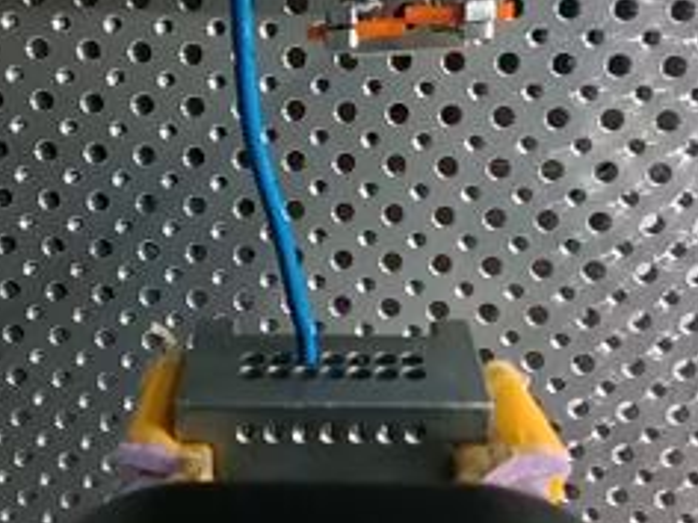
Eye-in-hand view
camera range to the point at (578,276) (cm) = 35
distance from camera to the point at (7,31) (cm) = 34
distance camera to the point at (332,252) (cm) = 36
depth reading for the point at (625,149) (cm) = 34
the point at (16,16) distance from viewpoint (cm) = 34
the point at (167,51) depth from viewpoint (cm) = 34
depth reading for the point at (63,388) (cm) = 38
